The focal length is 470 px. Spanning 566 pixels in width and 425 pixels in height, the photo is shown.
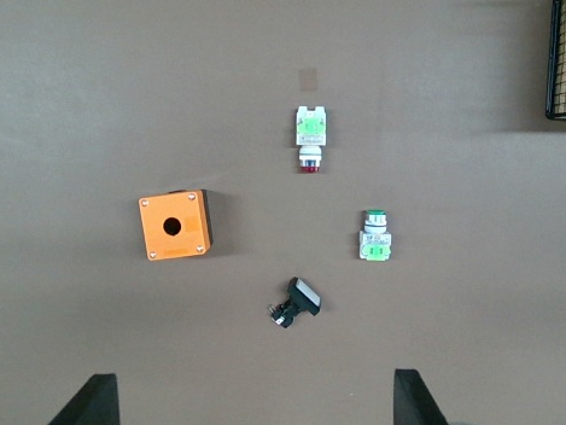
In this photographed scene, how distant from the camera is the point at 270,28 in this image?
595 mm

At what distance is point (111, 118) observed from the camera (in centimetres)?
61.2

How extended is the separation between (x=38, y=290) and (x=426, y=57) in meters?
0.606

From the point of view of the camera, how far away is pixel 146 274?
0.637 m

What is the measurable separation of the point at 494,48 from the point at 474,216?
22.0cm

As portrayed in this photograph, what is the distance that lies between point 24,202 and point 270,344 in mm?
384

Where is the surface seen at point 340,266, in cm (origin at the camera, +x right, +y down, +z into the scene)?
(7.8, 7.2, 63.3)

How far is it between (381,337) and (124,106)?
46.4 centimetres

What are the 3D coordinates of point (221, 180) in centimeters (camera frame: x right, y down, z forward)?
(-8.1, -4.2, 62.0)

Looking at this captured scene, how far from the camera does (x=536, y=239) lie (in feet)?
2.052

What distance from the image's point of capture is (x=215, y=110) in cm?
60.9

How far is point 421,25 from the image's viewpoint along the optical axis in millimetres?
593

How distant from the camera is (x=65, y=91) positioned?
1.994ft

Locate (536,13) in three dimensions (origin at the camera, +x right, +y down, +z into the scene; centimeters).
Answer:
(32.6, -25.6, 59.0)

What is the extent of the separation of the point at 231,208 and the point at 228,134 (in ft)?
0.318

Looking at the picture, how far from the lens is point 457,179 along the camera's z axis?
2.024 ft

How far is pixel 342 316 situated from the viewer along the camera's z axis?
642mm

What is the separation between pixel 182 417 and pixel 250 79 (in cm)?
47.6
